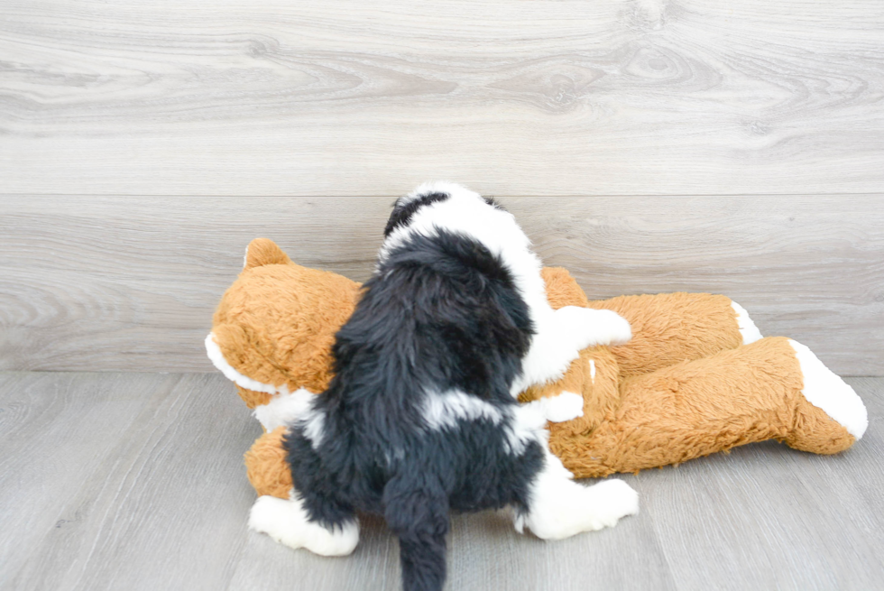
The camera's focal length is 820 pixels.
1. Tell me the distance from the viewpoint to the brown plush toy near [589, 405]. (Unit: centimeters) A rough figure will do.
69
